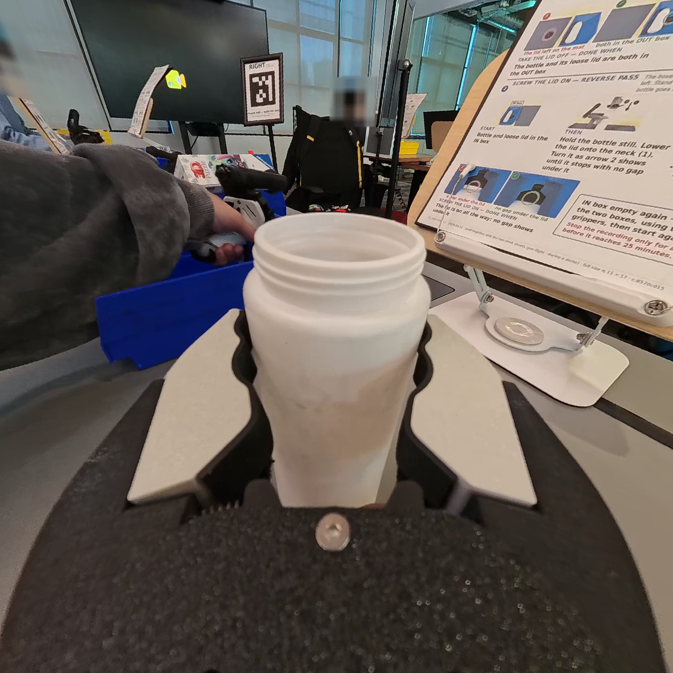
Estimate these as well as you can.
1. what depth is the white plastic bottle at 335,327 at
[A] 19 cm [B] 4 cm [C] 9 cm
C
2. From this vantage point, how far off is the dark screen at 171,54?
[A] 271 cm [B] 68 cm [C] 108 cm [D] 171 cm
A
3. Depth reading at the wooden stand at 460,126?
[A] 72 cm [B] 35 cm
B
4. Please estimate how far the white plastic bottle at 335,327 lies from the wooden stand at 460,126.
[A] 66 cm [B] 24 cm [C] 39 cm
C
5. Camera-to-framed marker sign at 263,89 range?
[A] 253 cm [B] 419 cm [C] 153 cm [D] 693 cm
C
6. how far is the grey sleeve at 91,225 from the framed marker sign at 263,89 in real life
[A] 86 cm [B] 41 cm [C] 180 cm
C
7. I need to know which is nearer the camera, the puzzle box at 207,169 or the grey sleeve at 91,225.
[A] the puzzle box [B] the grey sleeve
B
